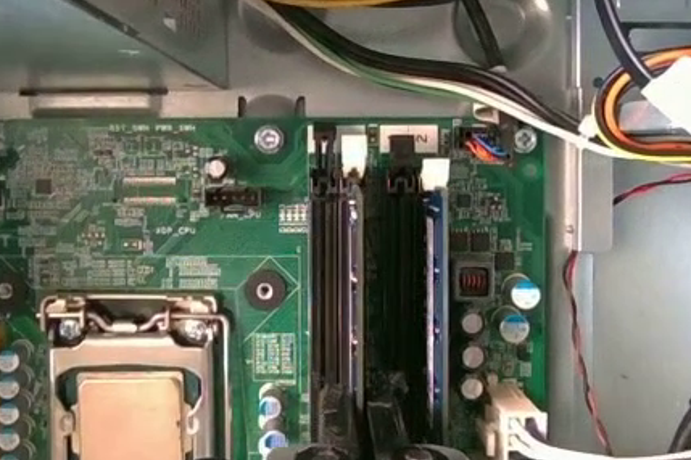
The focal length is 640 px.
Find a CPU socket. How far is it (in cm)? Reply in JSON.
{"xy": [131, 409], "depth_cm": 17.8}
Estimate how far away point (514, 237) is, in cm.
18.2
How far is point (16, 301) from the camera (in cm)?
18.2
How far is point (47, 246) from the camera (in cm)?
18.3
